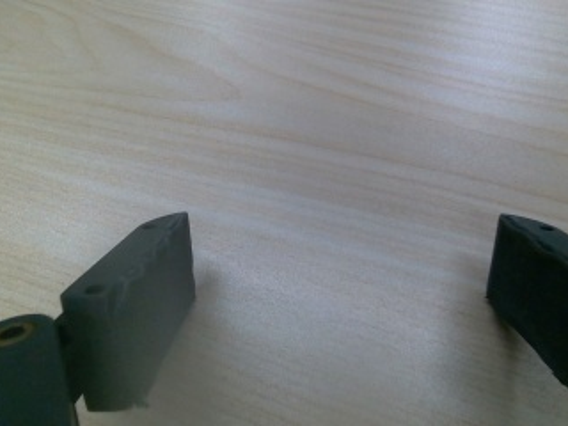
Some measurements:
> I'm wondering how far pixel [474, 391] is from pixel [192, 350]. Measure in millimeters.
71 millimeters
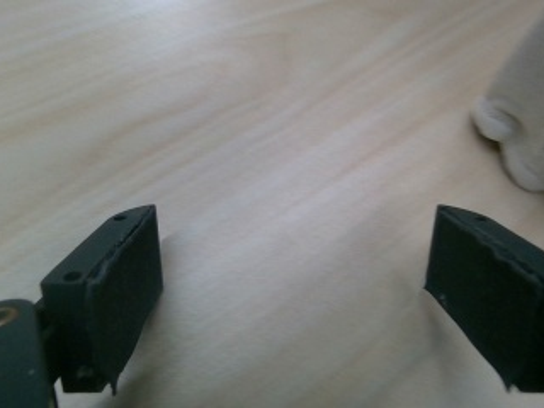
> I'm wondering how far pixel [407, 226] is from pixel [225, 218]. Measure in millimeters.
60 millimeters
